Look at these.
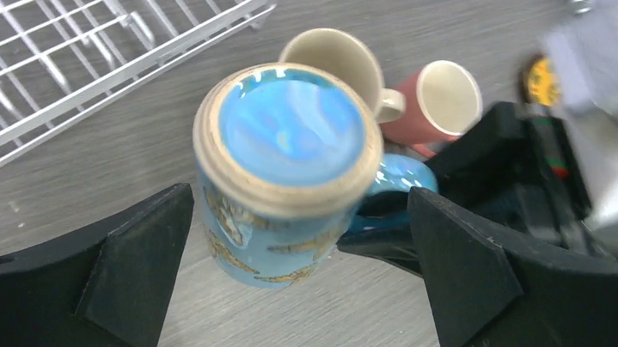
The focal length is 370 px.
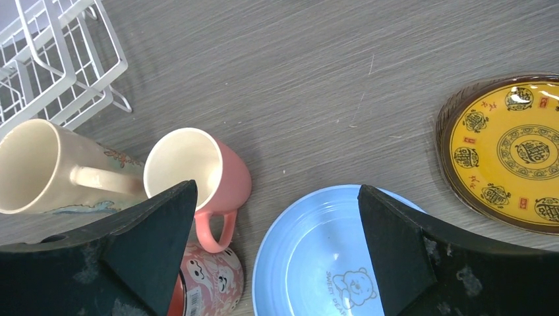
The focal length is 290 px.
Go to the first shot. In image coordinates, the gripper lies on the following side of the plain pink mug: left.
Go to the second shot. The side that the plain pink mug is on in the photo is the left.
